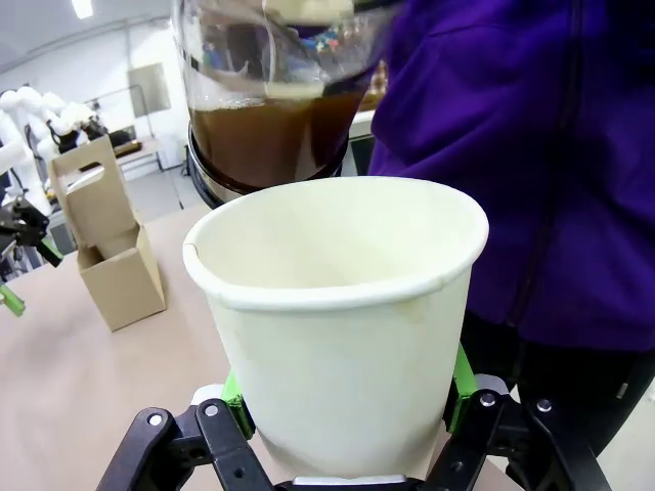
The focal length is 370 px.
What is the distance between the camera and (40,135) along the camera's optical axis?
196.7cm

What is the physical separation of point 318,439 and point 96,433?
1.005 feet

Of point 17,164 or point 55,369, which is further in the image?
point 17,164

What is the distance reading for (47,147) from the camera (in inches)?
79.01

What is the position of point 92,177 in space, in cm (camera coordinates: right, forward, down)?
(-31.6, 42.4, -10.4)

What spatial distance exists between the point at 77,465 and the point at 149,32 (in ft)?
21.303

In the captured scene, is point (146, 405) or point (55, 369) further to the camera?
point (55, 369)

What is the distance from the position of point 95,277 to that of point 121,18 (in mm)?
6135

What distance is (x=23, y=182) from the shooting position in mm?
1490

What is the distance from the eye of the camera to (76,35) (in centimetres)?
414.6

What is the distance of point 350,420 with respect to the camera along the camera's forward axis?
8.3 centimetres

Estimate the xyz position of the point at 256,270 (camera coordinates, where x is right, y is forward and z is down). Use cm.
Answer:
(-2.5, 12.8, 0.5)

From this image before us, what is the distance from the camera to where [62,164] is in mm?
382

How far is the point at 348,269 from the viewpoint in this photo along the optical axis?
0.472 feet

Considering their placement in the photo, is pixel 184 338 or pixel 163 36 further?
pixel 163 36

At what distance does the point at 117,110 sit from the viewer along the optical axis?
502.8 cm

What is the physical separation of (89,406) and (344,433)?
0.345 m
